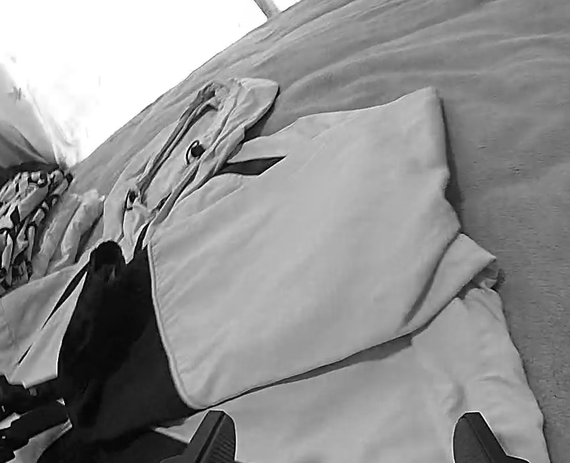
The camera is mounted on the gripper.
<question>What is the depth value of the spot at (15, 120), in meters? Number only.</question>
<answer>1.65</answer>
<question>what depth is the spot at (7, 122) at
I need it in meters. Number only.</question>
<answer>1.62</answer>
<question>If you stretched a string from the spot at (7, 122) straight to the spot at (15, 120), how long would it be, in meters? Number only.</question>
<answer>0.04</answer>
